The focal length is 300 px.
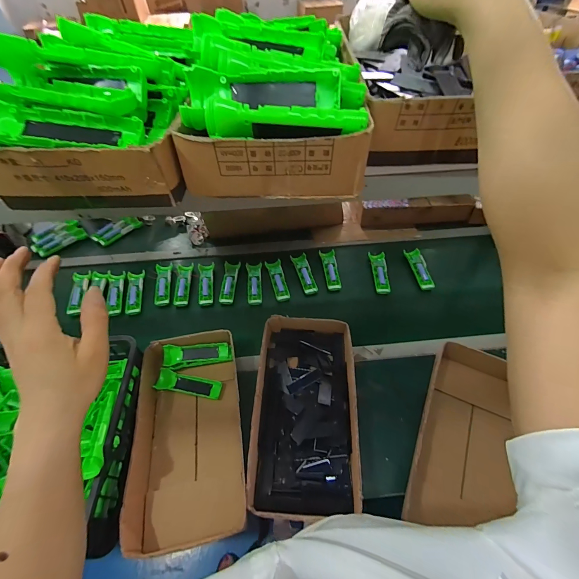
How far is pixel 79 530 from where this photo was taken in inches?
11.18

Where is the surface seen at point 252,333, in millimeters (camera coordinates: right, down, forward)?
(-109, 130, 899)

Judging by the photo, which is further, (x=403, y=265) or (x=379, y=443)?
(x=403, y=265)

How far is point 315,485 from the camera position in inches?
24.75

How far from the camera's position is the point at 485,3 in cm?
21.0

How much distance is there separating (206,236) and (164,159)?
32.44 inches

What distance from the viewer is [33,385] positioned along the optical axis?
0.239 m

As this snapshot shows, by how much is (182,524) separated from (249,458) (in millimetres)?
191

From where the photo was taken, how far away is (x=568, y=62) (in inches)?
20.37

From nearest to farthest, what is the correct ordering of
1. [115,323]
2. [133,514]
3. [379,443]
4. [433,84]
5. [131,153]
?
[131,153] < [433,84] < [133,514] < [379,443] < [115,323]

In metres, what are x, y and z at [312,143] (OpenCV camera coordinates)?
(0.024, -0.151, 0.311)

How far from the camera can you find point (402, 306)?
94.2cm

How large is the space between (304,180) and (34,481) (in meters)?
0.374

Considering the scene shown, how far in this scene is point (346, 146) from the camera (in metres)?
0.313

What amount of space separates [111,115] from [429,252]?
97.5 cm

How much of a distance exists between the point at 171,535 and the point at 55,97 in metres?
0.746

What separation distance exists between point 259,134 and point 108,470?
0.699m

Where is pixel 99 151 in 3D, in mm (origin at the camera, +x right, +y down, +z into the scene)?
(-187, -136, 297)

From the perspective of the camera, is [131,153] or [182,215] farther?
[182,215]

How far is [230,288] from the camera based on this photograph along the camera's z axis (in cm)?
95.6

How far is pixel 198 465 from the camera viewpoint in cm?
67.3

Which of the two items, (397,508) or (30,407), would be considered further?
(397,508)

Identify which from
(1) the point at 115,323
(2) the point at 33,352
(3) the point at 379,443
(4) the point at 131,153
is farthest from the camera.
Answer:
(1) the point at 115,323
